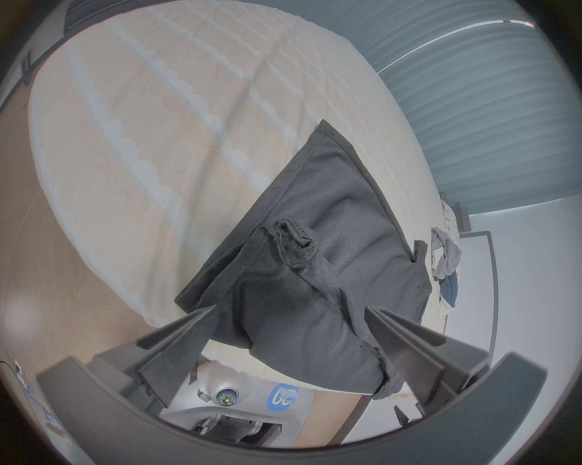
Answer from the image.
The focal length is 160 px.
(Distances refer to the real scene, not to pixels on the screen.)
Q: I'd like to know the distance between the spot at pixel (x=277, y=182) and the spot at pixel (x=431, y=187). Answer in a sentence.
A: Measured point to point, the spot at pixel (x=277, y=182) and the spot at pixel (x=431, y=187) are 1165 mm apart.
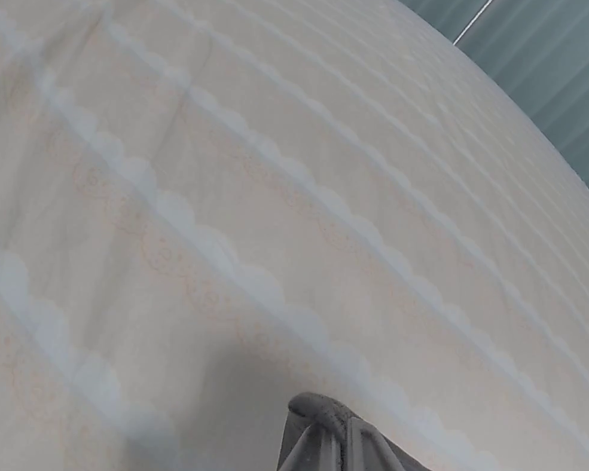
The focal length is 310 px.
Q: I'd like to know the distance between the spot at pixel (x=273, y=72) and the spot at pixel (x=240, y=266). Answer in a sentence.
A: Measured point to point, the spot at pixel (x=273, y=72) and the spot at pixel (x=240, y=266) are 189 mm apart.
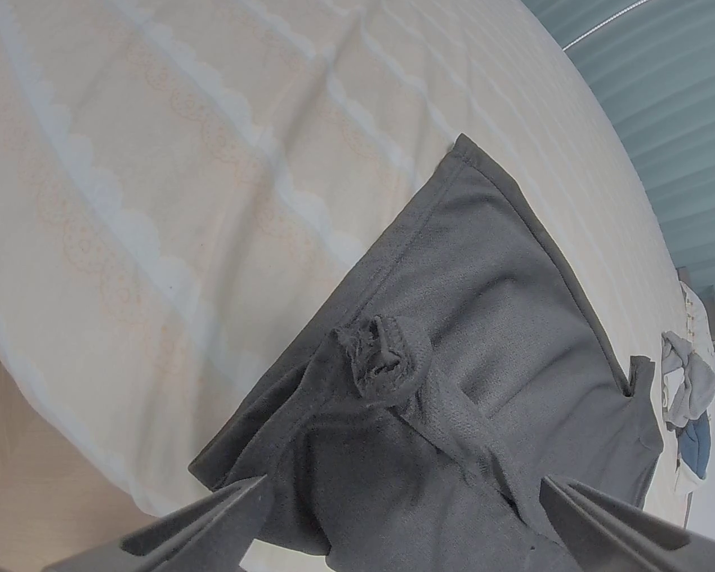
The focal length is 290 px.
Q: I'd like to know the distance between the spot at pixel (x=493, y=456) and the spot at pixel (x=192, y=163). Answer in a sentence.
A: Measured point to point, the spot at pixel (x=493, y=456) and the spot at pixel (x=192, y=163) are 224 mm apart.
